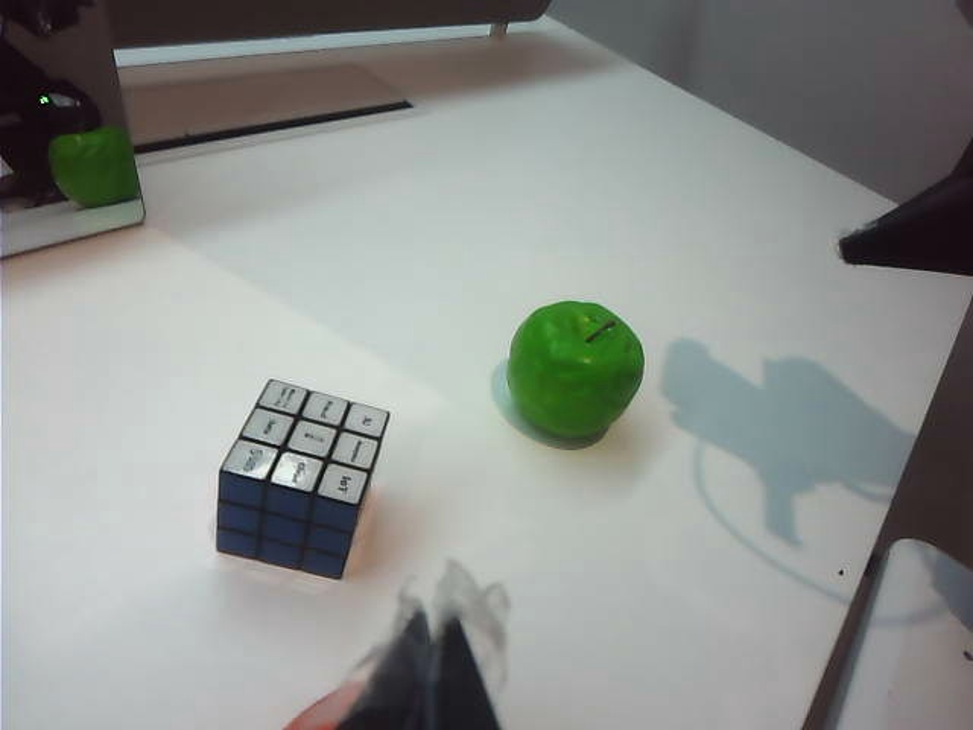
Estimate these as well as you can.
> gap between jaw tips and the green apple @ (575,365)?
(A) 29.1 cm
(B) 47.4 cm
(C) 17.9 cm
A
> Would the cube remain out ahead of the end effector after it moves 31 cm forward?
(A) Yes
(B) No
B
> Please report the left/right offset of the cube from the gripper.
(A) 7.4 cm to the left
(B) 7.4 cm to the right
A
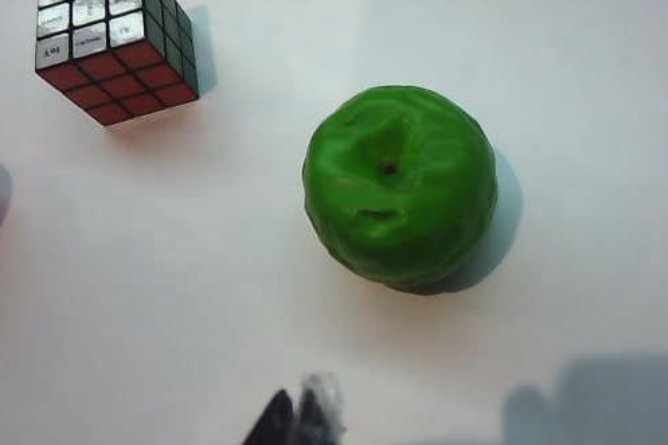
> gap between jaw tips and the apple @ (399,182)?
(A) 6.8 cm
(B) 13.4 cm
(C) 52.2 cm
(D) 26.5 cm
B
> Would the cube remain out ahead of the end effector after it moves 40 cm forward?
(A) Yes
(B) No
B
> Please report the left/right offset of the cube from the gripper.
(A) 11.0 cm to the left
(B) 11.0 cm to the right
A
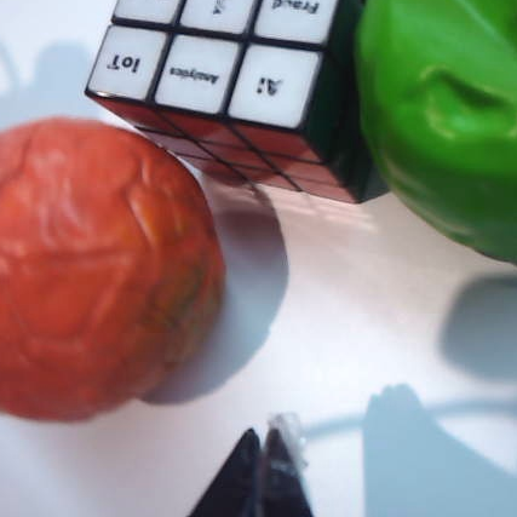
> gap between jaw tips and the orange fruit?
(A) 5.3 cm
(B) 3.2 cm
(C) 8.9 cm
A
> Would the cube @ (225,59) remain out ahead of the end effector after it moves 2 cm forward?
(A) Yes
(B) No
A
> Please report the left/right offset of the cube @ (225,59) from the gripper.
1.2 cm to the left
